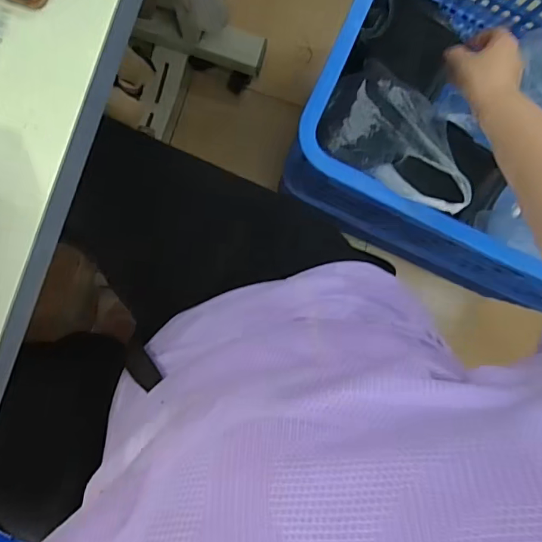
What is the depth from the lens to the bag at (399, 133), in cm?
52.2
